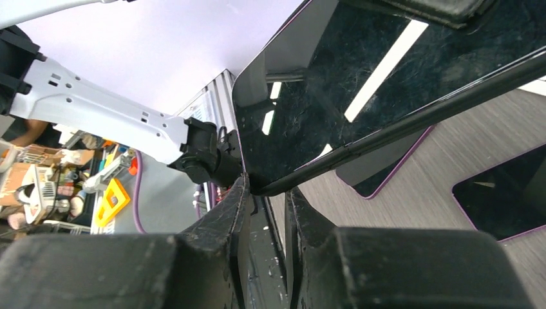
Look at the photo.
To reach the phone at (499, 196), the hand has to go right.
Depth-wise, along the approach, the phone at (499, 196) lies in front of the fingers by 7.1 cm.
